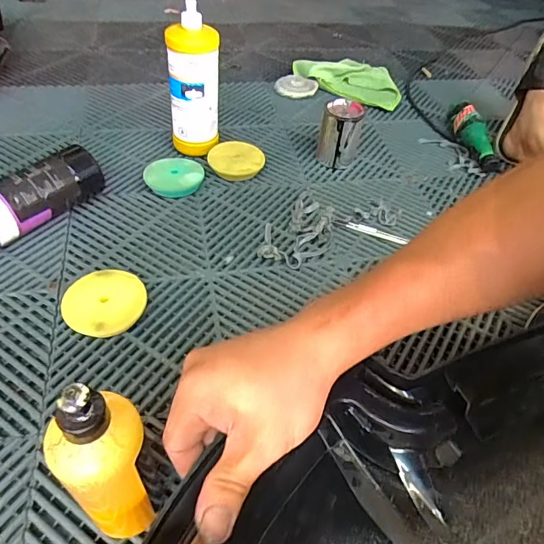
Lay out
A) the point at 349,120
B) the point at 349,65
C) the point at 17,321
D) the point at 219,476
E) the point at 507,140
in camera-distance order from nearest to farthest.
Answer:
the point at 219,476, the point at 17,321, the point at 349,120, the point at 507,140, the point at 349,65

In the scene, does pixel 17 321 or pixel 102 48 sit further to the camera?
pixel 102 48

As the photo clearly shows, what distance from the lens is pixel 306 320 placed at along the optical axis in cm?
26.9

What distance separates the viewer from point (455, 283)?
268 mm

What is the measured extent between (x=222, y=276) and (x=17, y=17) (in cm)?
107.8

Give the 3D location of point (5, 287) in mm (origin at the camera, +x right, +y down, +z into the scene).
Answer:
(-351, 20, 584)

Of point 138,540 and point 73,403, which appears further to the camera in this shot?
point 138,540

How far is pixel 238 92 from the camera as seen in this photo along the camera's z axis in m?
0.998

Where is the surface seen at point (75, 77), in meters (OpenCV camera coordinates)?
(-0.435, -0.430, 0.984)

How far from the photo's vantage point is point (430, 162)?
2.829ft

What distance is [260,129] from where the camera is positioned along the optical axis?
89.2 centimetres

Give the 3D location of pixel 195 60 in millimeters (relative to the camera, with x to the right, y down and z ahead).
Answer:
(-118, -327, 686)

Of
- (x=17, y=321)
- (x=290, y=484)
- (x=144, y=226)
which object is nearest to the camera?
(x=290, y=484)

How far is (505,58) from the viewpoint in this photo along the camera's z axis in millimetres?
1201

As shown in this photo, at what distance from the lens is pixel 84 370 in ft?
1.701

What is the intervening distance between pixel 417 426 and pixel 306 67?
36.83 inches

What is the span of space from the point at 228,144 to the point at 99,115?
28.3 centimetres

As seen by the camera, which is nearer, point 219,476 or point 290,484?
point 219,476

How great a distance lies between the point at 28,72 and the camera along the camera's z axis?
98.1 centimetres

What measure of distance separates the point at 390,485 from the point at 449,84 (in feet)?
3.469

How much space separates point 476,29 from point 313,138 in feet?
2.806

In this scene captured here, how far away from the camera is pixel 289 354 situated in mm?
257

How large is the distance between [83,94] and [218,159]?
0.383m
